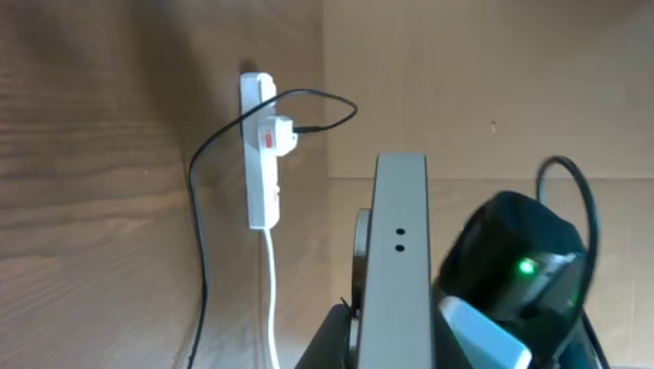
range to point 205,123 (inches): 20.2
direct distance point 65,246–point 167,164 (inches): 5.2
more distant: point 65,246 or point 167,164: point 167,164
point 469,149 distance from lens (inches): 36.2
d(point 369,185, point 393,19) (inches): 14.0
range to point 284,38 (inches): 29.7
